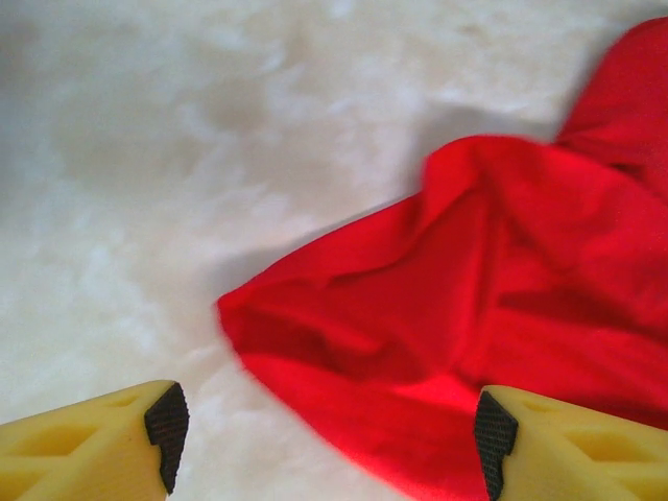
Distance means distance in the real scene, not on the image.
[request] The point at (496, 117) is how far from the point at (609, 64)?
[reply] Roughly 4.2 inches.
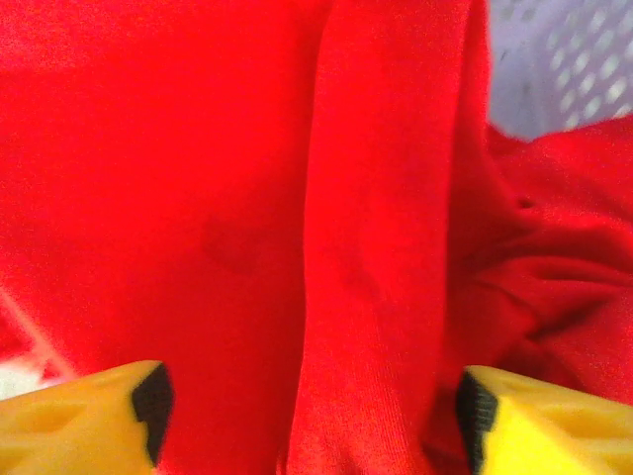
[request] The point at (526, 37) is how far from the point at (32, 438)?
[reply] Roughly 11.8 inches.
